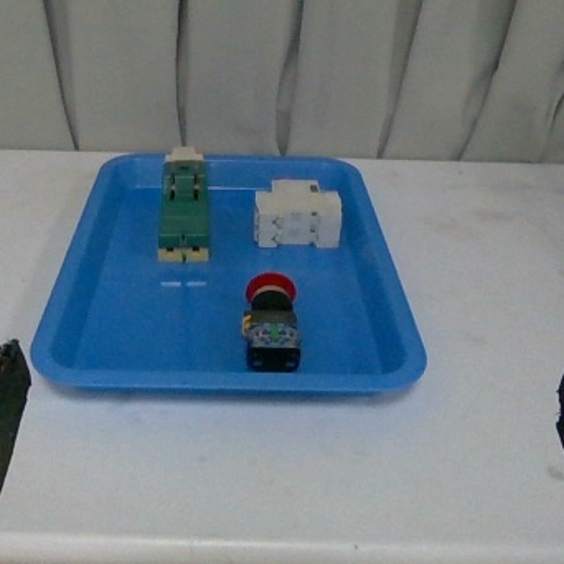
Input: State the lateral offset of the blue tray at pixel (73, 322) with respect to the gripper tips.
Output: 0.118 metres to the left
Input: What's the forward offset of the button at pixel (269, 325) from the fingertips along the tool axis?
Output: 0.278 metres
Input: what's the forward distance to the blue tray at pixel (73, 322) from the fingertips along the approach axis
Output: 0.299 metres
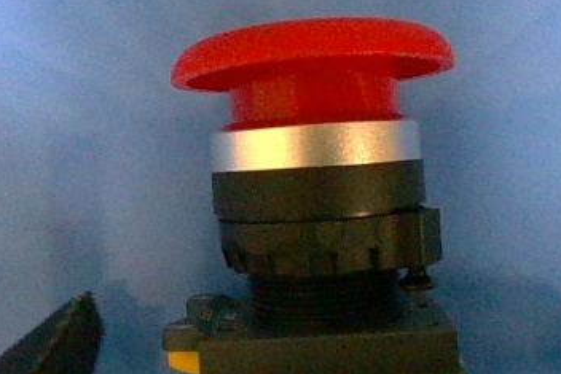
Input: State the lateral offset of the button at pixel (316, 263) with respect to the gripper tips.
Output: 0.004 metres to the left
